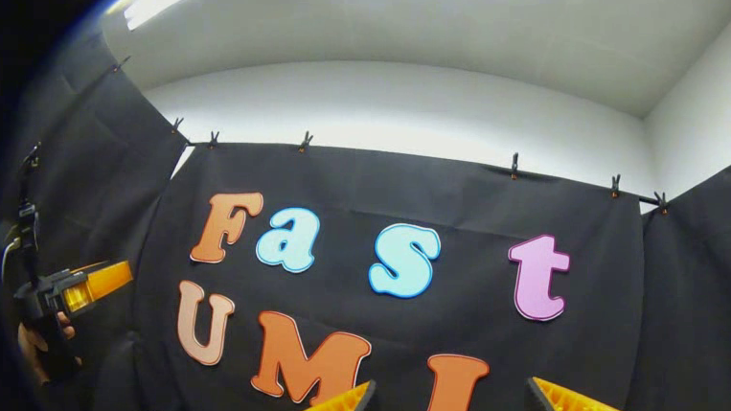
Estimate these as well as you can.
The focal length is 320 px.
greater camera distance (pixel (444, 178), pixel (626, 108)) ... pixel (626, 108)
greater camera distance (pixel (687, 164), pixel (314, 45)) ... pixel (314, 45)
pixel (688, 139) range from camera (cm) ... 71
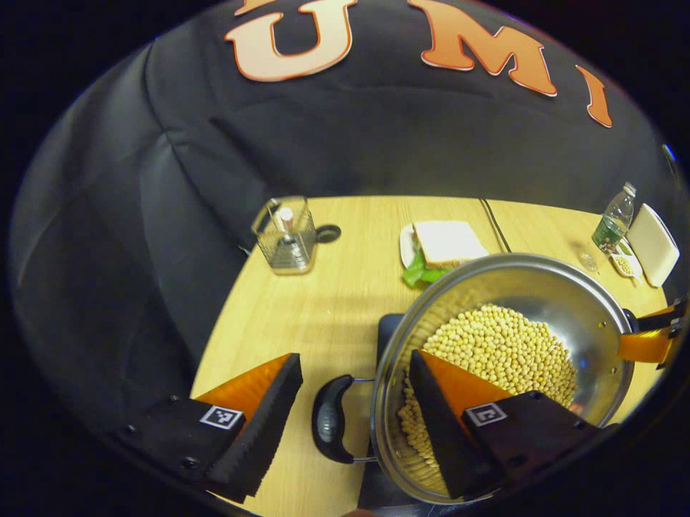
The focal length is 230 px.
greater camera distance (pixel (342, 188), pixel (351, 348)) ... pixel (342, 188)
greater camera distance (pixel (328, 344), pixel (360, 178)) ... pixel (360, 178)
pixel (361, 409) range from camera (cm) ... 22
